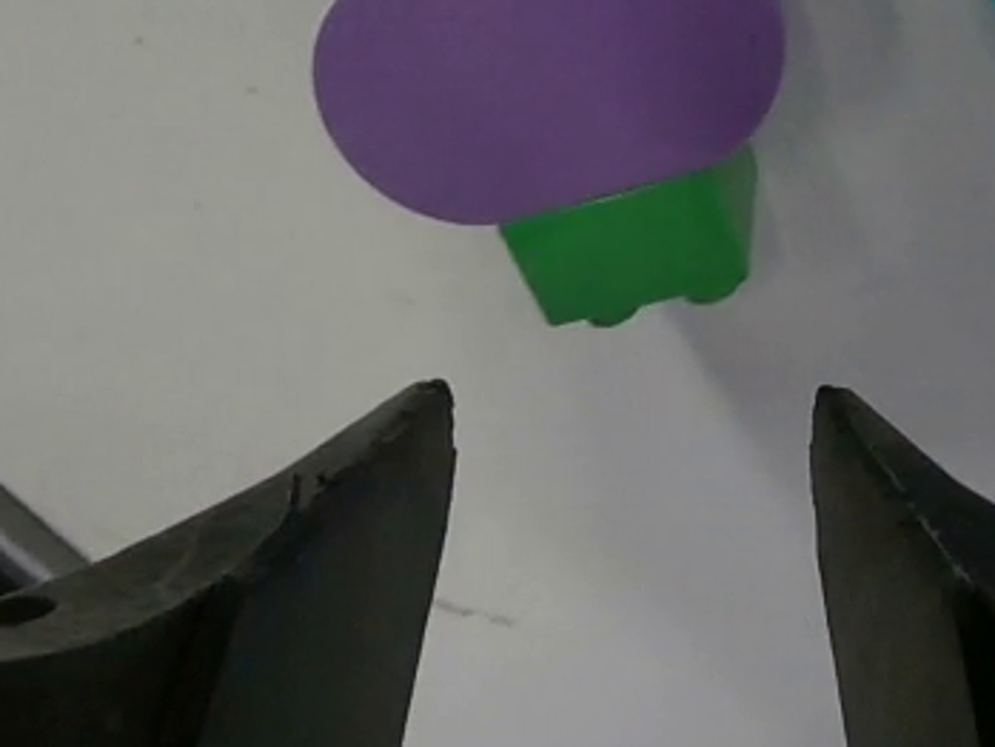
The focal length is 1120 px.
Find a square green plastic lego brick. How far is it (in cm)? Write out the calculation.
Pixel: (597, 260)
Opposite edges: (531, 288), (752, 218)
Span in pixels = √((752 − 531)² + (288 − 218)²) = 232 px
Real span ≈ 3.4 cm
Depth = focal length × real span / span in pixels = 1120 × 3.4 / 232 = 16.4 cm
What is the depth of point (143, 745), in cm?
6.4
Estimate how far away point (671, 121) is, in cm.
14.4
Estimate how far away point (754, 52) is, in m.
0.14
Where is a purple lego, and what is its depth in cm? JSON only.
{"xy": [565, 38], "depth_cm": 13.9}
